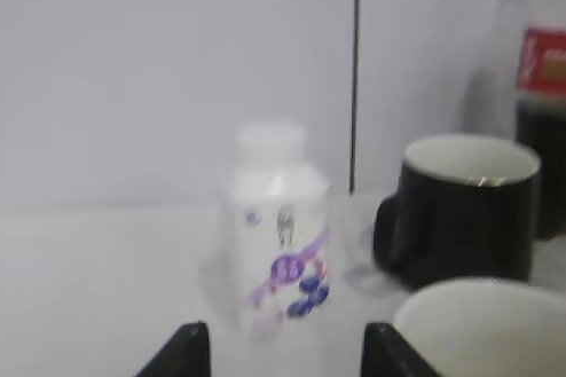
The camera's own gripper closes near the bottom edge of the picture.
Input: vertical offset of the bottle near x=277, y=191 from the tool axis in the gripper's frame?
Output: down 0.9 inches
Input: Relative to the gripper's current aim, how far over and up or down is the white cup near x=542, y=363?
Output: right 3.8 inches / down 2.1 inches
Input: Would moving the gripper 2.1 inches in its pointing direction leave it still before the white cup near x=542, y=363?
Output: yes
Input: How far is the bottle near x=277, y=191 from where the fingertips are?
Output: 6.9 inches
